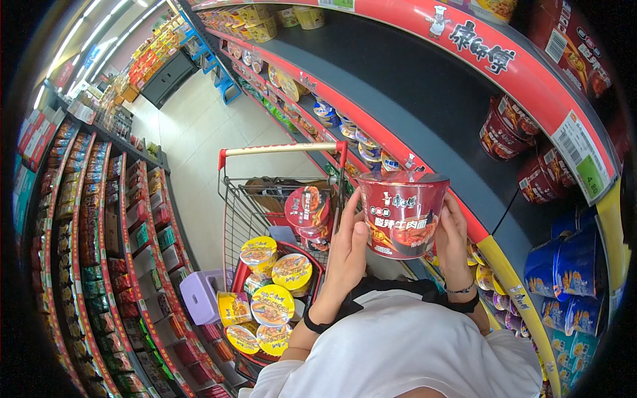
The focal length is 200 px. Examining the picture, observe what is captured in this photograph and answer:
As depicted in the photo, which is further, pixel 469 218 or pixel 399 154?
pixel 399 154

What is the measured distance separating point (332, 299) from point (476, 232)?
11.78 inches

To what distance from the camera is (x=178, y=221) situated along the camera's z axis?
166.3 cm

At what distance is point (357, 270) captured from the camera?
267mm

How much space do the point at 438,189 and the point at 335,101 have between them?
369 mm

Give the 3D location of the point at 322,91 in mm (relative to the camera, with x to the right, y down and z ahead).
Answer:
(-10, -289, 497)

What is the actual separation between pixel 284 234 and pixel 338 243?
2.225 feet

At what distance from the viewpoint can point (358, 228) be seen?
0.833 ft

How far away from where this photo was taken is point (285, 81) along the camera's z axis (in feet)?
2.567

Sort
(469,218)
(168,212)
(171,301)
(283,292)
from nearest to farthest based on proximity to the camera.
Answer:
(469,218)
(283,292)
(171,301)
(168,212)

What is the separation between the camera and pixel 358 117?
1.470 feet

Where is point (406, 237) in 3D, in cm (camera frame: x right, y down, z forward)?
(10.1, 4.8, 24.1)

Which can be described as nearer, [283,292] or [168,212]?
[283,292]

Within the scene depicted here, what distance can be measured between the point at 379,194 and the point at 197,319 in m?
1.337

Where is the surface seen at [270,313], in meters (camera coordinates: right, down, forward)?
(-0.161, 0.334, 0.512)

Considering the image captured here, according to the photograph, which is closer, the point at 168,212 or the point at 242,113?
the point at 168,212

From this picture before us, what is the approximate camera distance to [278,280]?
0.597 meters

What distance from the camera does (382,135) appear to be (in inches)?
16.50

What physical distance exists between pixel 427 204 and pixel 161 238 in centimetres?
199.4

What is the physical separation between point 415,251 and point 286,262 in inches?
18.89

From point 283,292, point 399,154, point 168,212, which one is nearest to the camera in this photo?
point 399,154

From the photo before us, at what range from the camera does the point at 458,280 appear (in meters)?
0.268

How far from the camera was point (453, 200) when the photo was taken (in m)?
0.283
